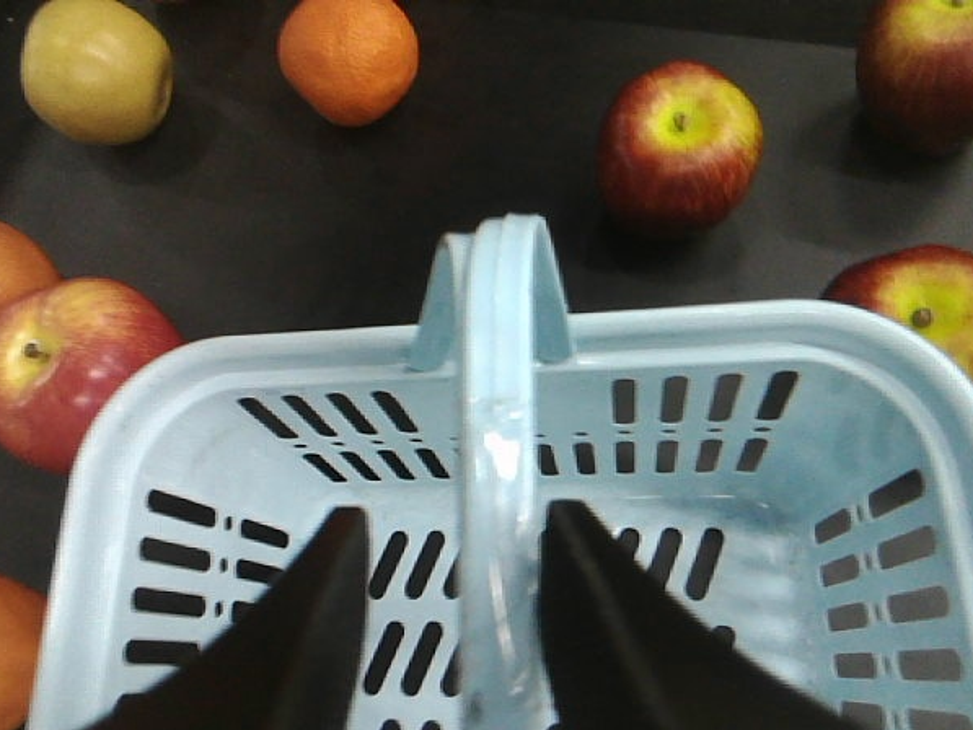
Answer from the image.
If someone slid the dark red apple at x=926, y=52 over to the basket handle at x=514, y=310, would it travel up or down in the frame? down
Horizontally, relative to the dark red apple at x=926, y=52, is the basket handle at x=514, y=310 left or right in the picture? left
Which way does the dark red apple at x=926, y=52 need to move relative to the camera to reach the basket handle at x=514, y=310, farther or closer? closer
